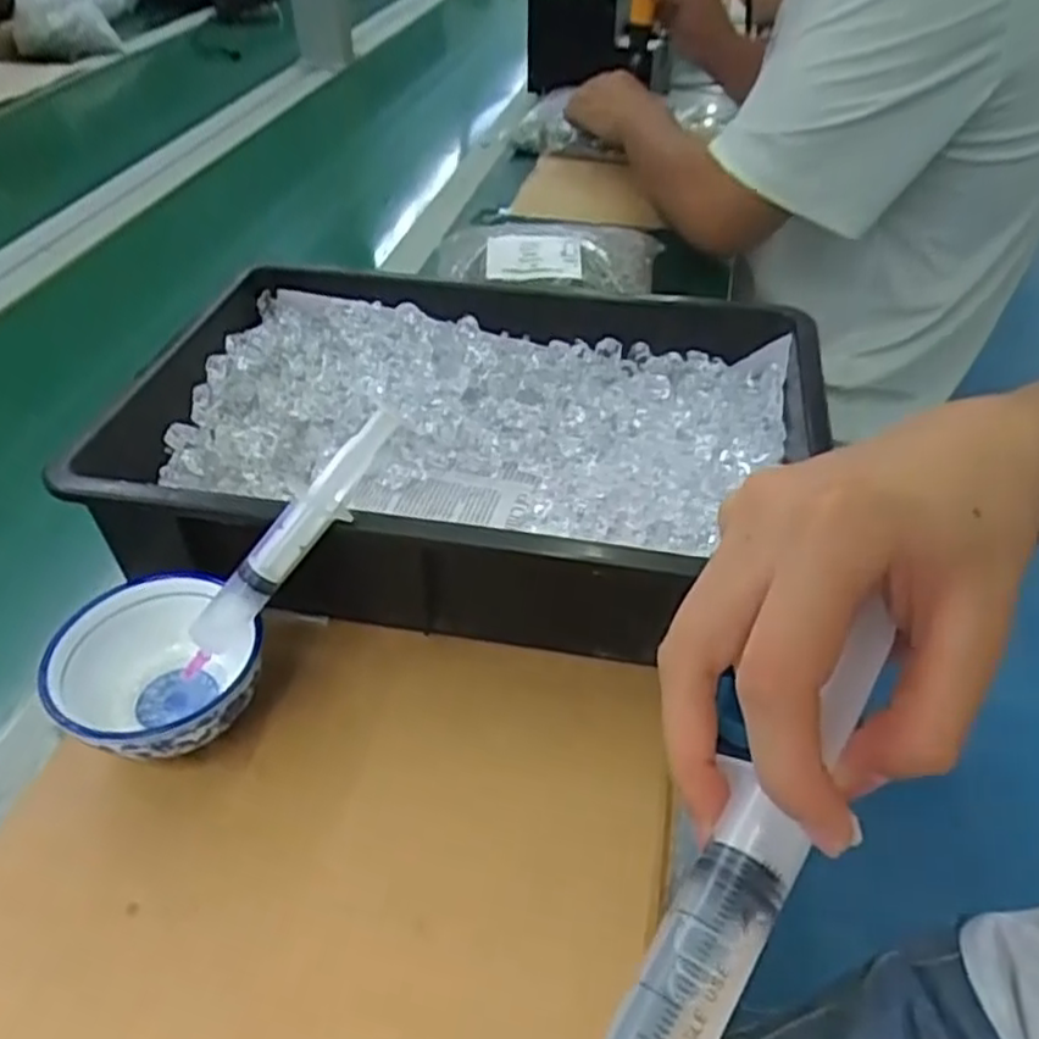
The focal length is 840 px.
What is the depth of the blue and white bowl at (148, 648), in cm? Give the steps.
Endpoints: (38, 668), (261, 668)
True span: about 11.1 cm
Span in pixels = 261 - 38 = 223 px
Depth = focal length * true span / span in pixels = 840 * 11.1 / 223 = 41.8 cm
